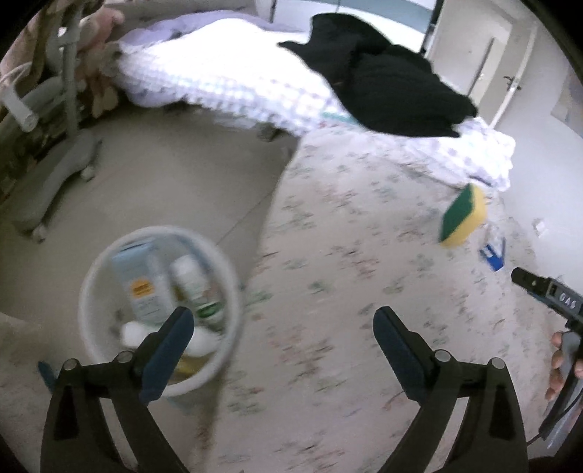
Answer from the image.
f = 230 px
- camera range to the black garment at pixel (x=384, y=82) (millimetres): 348
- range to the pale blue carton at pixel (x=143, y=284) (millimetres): 207
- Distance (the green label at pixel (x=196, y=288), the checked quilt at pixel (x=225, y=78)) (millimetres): 564
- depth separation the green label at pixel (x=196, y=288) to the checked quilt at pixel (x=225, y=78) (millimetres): 248
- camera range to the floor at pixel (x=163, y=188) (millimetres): 659
